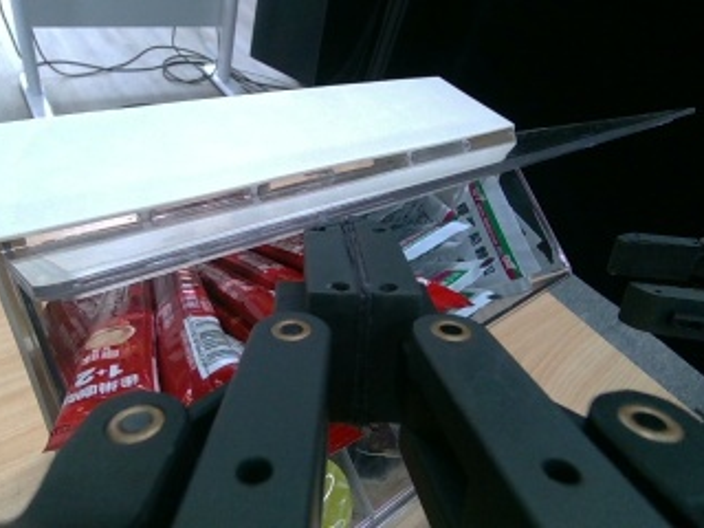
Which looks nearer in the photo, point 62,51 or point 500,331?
point 500,331

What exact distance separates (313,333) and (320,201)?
11.6cm

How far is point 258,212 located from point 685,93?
1.184 metres

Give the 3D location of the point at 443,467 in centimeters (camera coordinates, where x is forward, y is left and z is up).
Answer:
(7.4, -1.4, -3.1)

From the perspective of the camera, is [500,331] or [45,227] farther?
[500,331]

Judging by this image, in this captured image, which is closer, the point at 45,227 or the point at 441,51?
the point at 45,227

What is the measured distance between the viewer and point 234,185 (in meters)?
0.175

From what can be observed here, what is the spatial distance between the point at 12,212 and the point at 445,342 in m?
0.135

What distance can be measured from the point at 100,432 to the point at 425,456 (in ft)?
0.159

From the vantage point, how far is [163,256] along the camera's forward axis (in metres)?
0.138

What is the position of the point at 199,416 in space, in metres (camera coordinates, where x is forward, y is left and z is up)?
(0.066, 0.022, -0.022)

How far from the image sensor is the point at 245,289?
18.2cm

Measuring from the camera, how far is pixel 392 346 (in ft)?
0.300

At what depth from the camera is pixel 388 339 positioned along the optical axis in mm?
91

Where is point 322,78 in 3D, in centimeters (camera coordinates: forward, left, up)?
(187.2, 12.0, 73.1)

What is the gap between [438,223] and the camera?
264mm

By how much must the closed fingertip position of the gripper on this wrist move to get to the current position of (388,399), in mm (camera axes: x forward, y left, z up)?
(-13, -11, -31)

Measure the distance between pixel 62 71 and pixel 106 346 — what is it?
7.072ft

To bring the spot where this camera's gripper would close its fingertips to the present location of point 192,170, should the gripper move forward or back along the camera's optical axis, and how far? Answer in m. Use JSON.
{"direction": "forward", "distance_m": 0.067}

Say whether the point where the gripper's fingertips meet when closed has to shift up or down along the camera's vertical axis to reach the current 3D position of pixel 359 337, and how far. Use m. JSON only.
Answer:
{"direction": "down", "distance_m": 0.018}

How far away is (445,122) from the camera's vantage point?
10.52 inches

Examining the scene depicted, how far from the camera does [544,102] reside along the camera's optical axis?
1279mm

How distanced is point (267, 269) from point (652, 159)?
3.925 ft

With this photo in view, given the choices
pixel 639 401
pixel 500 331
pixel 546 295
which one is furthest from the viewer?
pixel 546 295

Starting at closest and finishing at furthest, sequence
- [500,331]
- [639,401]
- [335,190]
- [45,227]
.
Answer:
1. [639,401]
2. [45,227]
3. [335,190]
4. [500,331]

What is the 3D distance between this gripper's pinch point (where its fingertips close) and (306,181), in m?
0.096

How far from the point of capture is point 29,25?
146.3 centimetres
